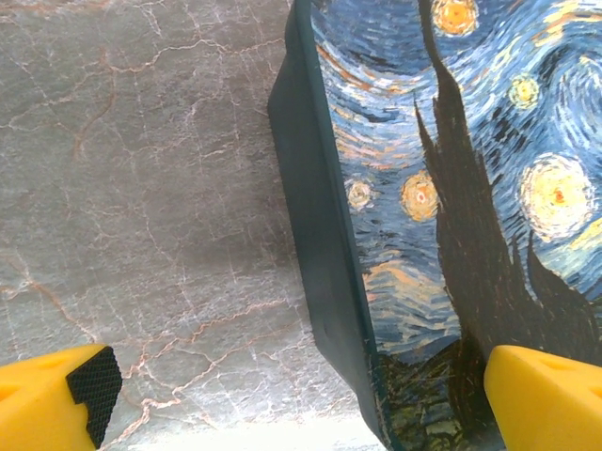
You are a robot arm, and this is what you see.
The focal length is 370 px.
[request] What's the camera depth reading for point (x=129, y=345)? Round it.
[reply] 0.15 metres
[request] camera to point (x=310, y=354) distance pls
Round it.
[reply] 0.16 metres
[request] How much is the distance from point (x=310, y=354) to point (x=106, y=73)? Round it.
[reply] 0.14 metres
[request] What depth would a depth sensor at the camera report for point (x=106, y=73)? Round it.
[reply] 0.14 metres
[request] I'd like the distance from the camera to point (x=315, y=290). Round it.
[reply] 0.13 metres
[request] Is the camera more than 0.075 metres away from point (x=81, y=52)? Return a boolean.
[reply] true
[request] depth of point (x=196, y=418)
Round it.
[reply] 0.15 metres
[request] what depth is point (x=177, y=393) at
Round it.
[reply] 0.15 metres
